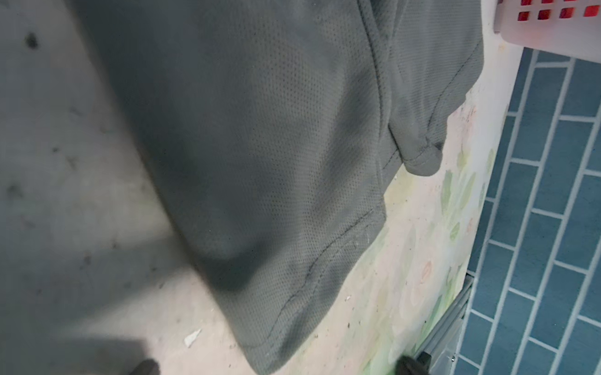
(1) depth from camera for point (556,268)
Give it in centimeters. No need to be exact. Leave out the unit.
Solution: 51
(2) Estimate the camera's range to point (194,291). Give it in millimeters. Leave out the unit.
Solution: 101
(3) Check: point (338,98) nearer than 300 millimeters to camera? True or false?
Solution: true
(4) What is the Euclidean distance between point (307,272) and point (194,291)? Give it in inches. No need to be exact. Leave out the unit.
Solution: 2
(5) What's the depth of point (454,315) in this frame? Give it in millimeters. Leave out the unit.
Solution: 520
